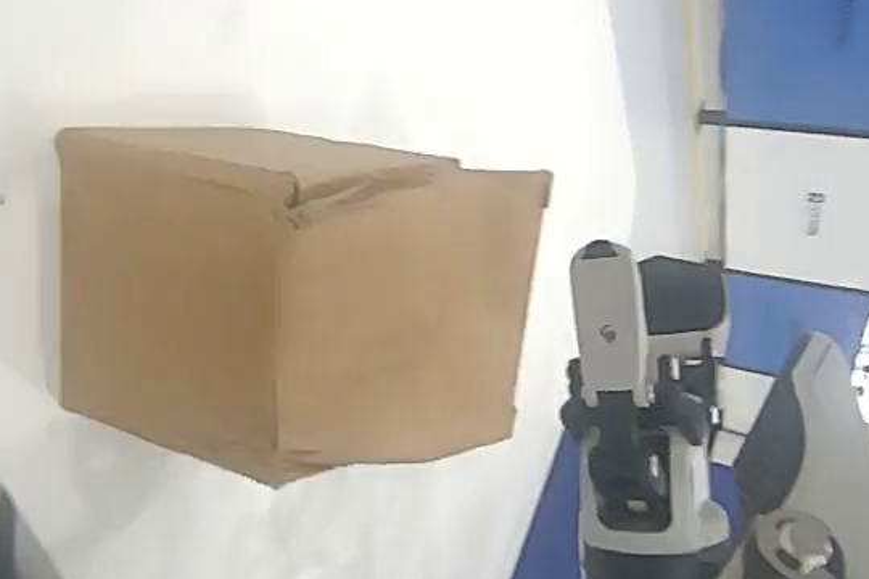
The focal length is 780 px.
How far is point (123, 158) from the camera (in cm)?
18.6
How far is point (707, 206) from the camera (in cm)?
462.3
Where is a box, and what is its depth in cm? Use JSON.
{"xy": [271, 304], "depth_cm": 17.0}
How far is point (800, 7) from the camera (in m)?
3.237
